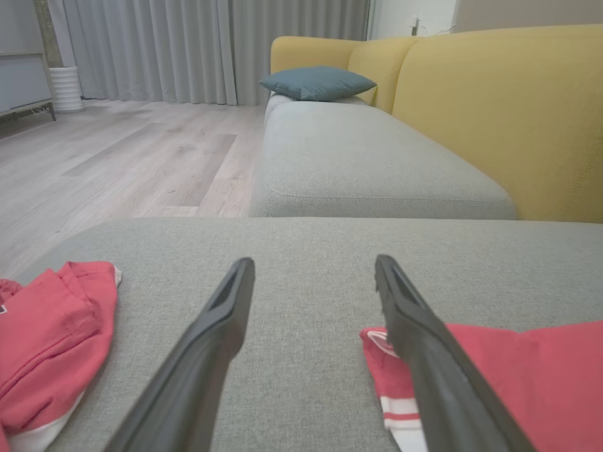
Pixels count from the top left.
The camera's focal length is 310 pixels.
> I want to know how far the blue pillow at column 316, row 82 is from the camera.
1582 mm.
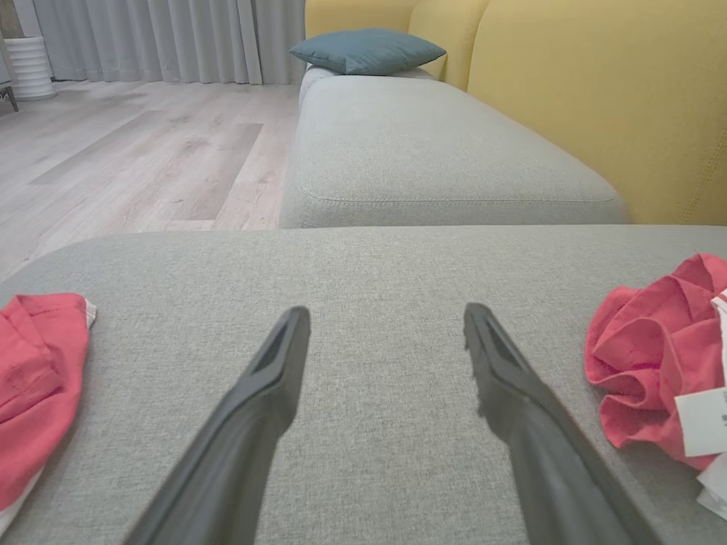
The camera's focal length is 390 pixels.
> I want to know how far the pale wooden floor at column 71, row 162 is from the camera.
1627 mm.
